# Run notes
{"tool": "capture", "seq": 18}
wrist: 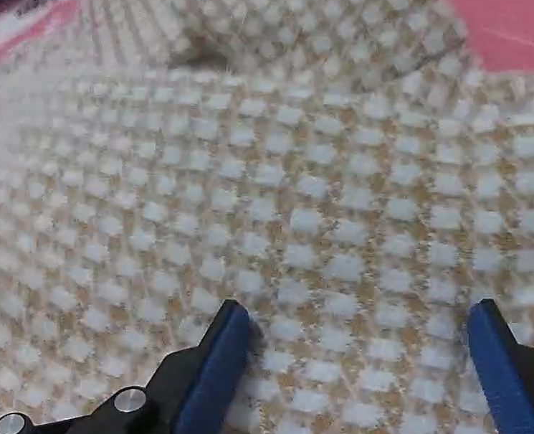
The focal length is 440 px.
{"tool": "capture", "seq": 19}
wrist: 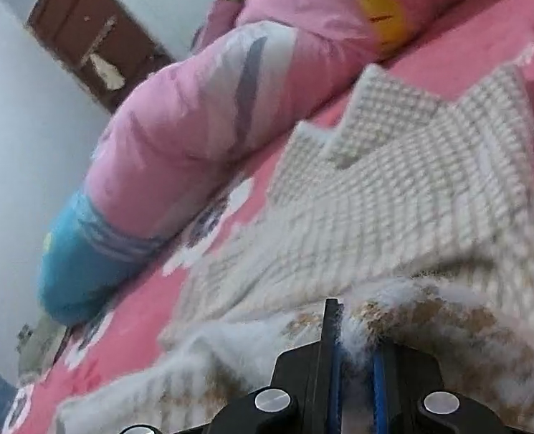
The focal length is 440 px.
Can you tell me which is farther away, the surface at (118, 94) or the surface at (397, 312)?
surface at (118, 94)

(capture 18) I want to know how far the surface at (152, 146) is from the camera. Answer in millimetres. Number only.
152

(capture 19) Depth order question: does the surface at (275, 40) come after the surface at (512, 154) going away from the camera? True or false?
true

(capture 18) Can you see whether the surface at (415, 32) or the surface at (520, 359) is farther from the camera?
surface at (415, 32)

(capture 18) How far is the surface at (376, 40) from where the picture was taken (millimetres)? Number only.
155

